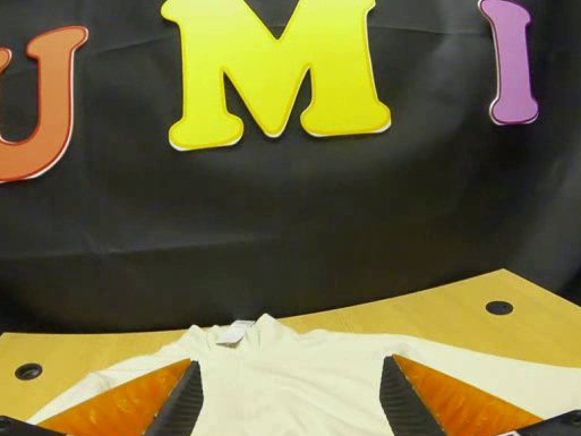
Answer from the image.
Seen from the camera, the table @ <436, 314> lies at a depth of 0.560 m.
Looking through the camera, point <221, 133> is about 0.498 m away.
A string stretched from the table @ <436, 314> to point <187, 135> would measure 0.513 m.
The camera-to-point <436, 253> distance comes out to 0.621 m.
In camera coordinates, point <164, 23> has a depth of 0.451 m.
